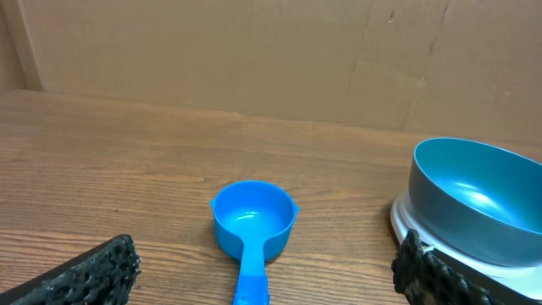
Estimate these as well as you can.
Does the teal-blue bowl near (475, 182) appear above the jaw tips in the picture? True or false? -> true
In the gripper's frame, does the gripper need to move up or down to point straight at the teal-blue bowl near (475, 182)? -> down
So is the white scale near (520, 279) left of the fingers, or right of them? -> right
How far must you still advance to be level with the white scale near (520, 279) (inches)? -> 4.6 in
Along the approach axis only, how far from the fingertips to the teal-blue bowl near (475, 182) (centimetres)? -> 23.3 cm
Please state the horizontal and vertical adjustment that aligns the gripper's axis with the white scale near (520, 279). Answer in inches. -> 9.6 in to the right; 6.2 in down
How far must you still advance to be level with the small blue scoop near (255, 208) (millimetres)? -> 198 mm
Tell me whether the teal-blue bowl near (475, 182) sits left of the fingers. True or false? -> false
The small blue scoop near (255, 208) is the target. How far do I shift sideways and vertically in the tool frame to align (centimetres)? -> 2.0 cm to the left; 13.4 cm down
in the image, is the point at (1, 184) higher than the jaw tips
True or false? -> true
